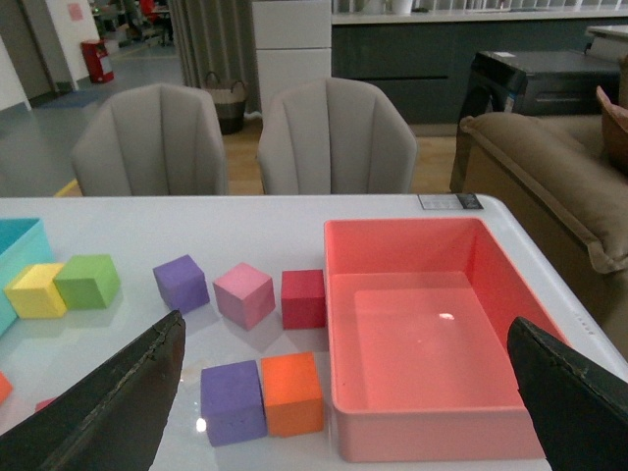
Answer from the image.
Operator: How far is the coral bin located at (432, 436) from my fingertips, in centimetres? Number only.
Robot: 32.8
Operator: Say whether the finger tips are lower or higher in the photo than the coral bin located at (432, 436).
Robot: higher
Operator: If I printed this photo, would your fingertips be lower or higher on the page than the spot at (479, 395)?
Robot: higher
